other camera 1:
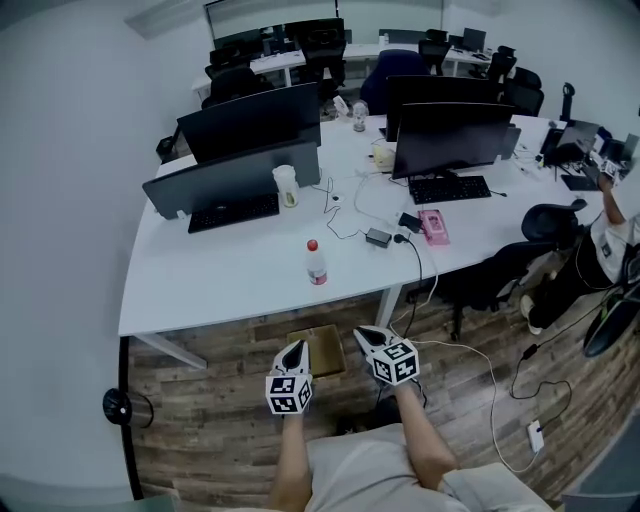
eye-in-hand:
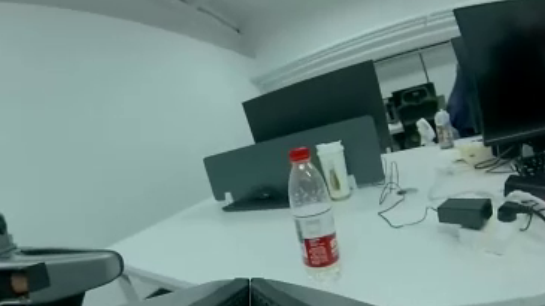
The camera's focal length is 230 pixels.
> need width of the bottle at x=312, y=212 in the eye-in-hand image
roughly 6.0 cm
